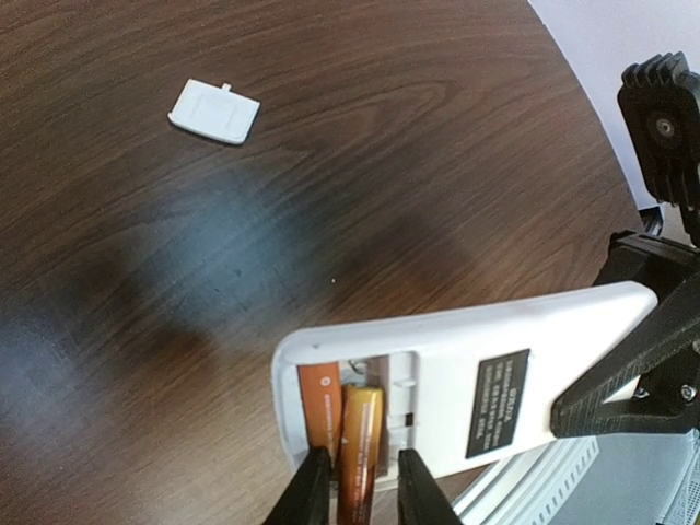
Could you check if the remote control seen at x=492, y=350 is closer to the camera than 60 millimeters? Write 1 for yes and 0 for no. 0
Need the closer of the surface at x=299, y=442 and the surface at x=333, y=124 to the camera. the surface at x=299, y=442
What depth would a depth sensor at the camera report for the surface at x=327, y=259? 221 millimeters
How far is the surface at x=50, y=240 from where the picture was taken? 155 millimeters
Tell me the distance from the viewpoint to the dark wooden table seen at x=382, y=163. 242 millimeters
How far away from the viewer does the surface at x=177, y=461 sit? 173 millimeters
At what distance from the camera does the surface at x=73, y=98 appear? 162 millimeters
